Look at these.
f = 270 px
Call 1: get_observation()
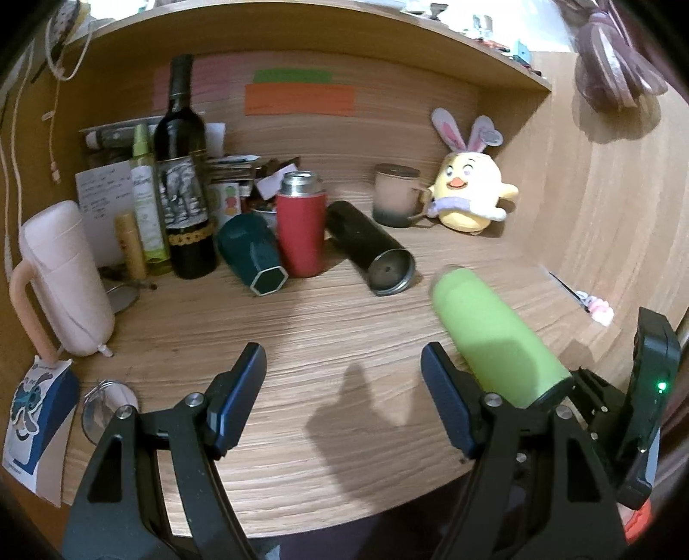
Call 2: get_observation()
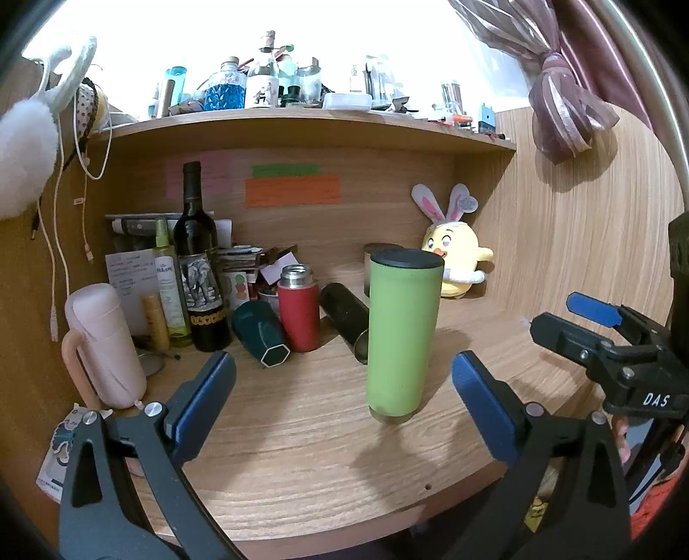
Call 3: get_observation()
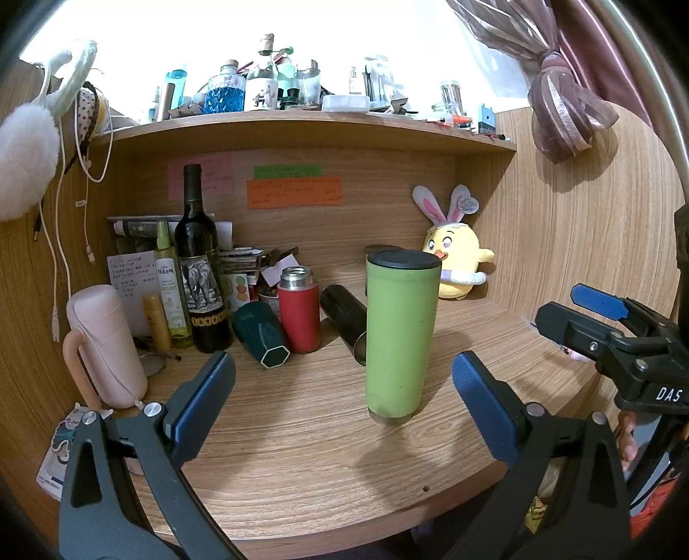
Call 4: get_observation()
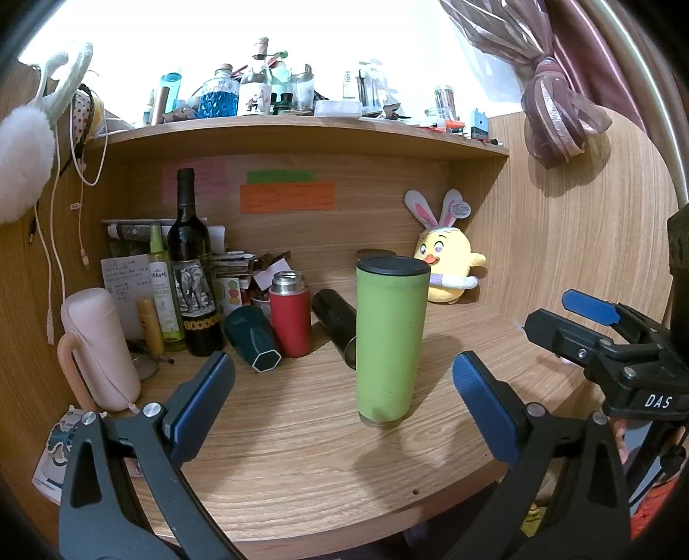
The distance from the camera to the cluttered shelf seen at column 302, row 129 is 0.340 metres.
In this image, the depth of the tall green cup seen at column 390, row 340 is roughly 0.220 metres.
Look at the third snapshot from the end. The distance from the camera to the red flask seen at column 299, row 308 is 0.371 metres.
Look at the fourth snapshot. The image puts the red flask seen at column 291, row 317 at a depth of 0.374 metres.
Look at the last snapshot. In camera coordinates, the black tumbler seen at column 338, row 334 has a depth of 0.382 metres.
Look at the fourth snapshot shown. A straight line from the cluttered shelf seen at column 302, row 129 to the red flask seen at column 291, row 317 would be 0.276 metres long.
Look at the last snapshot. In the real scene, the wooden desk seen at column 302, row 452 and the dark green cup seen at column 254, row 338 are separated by 0.177 metres, point to point.
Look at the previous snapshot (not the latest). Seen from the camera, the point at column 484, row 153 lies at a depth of 0.508 metres.
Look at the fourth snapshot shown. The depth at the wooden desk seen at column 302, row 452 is 0.224 metres.
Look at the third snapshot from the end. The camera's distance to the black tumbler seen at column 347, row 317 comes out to 0.396 metres.
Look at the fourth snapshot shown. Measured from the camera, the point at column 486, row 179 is 0.517 metres away.
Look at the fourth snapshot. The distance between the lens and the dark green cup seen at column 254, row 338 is 0.350 metres.
